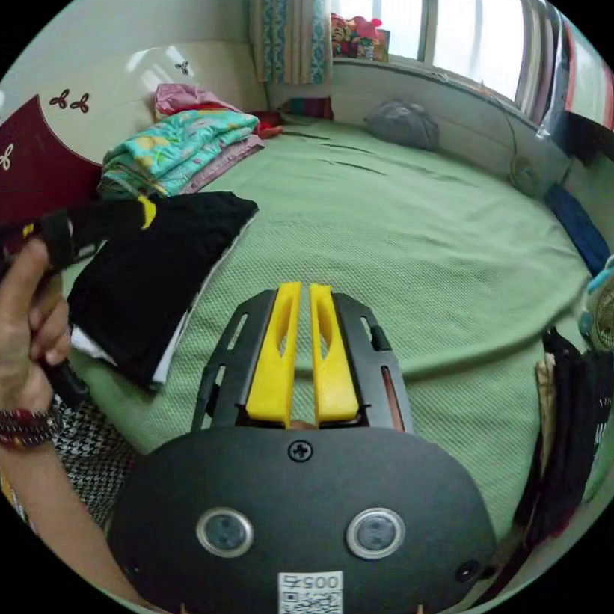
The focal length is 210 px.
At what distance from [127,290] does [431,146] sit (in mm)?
1496

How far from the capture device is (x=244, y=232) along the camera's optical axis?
1.425 feet

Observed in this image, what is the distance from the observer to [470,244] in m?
0.428

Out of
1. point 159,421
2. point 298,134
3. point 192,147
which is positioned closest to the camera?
point 159,421

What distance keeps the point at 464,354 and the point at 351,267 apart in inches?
9.91

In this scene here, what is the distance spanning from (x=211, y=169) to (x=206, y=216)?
0.362m

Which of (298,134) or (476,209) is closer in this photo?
(476,209)

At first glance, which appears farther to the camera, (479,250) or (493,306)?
(479,250)

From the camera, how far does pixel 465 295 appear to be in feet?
1.150

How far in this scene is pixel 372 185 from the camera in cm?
56.4

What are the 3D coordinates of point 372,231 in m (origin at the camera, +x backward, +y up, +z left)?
(-0.436, 0.168, -0.148)

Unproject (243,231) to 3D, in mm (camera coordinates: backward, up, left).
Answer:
(-431, 166, 141)

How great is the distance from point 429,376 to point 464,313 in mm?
154

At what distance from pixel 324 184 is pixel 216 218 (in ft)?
1.140

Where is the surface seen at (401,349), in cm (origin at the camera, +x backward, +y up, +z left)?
(-30.2, -6.7, -14.7)

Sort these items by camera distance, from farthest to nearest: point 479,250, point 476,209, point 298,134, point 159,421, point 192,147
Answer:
1. point 298,134
2. point 476,209
3. point 192,147
4. point 479,250
5. point 159,421

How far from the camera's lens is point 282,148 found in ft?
2.480

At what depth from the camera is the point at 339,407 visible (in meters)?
0.064

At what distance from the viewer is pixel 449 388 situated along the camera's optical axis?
0.266 meters

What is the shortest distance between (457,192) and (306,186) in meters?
0.599

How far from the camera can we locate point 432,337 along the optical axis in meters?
0.314

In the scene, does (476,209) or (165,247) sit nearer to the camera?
(165,247)

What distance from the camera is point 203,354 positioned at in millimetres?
298
